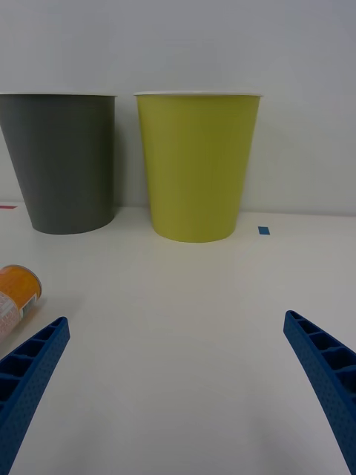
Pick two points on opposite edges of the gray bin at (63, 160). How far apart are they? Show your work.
Physical size: about 22.8 cm
Edge pixels: (57, 94), (57, 233)
Size in the image = 233 - 94 = 139 px
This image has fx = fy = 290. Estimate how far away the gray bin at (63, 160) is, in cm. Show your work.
Depth = focal length * physical size / size in the image = 290 * 22.8 / 139 = 47.6 cm
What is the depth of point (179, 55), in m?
0.521
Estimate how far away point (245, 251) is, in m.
0.464
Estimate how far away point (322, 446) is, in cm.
19.9
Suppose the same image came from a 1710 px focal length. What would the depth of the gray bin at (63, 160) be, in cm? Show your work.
Depth = focal length * physical size / size in the image = 1710 * 22.8 / 139 = 280.5 cm
